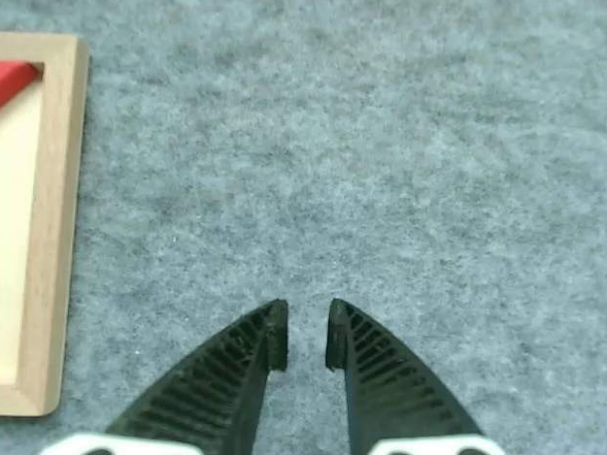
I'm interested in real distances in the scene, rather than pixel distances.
The spot at 591,341 is how far from the spot at 475,85? Roughly is fine. Spell it out. -> ninety-six millimetres
How far away from the viewer does the tray located at 52,220 sit? Roughly is fine. Spell it out. -> one hundred thirty-eight millimetres
If I'm looking through this camera, how far away is the spot at 321,160? Roughly is fine. Spell it out. -> one hundred forty-nine millimetres
Tell me how far into the scene the spot at 475,85 sits, measured from the camera. Roughly is fine. Spell it out. -> one hundred fifty-three millimetres
Can you measure the tray located at 52,220 to the spot at 130,221? Roughly is fine. Spell it out. -> twenty-two millimetres
Please report the distance between the lens and the spot at 272,249. Roughly is fine. Spell it out. -> one hundred forty-six millimetres
So how far away from us is the spot at 117,175 in this picture? Roughly is fine. Spell it out. -> one hundred forty-nine millimetres
